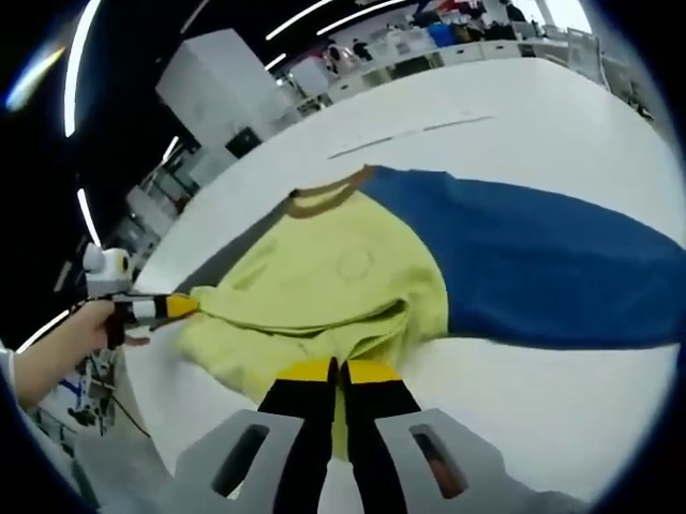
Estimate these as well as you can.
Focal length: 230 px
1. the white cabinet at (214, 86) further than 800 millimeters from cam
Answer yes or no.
yes
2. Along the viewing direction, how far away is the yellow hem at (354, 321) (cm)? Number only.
14.3
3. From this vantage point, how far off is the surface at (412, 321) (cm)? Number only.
13.3
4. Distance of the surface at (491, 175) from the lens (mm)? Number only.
173
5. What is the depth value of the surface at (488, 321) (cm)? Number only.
10.8
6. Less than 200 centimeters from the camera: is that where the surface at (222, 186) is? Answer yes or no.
yes
